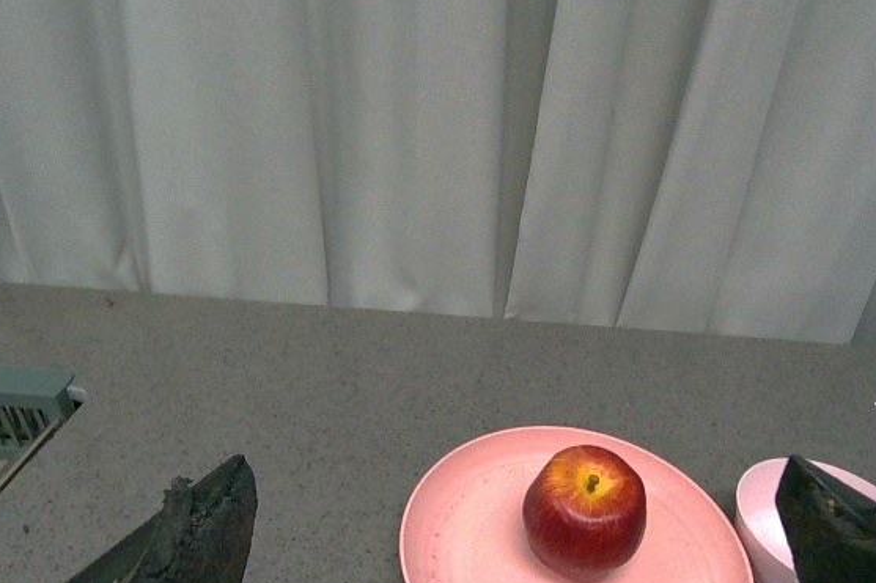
gripper line to the apple, vertical (wrist cam)	Down: 200 millimeters.
forward gap from the gripper tips along the gripper's pointing direction to the apple	208 millimeters.
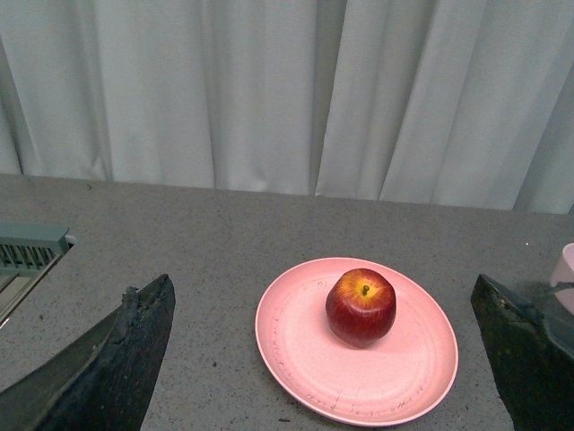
gripper line to the apple, vertical (wrist cam)	Down: 199 millimeters.
forward gap from the gripper tips along the gripper's pointing direction to the apple	211 millimeters.
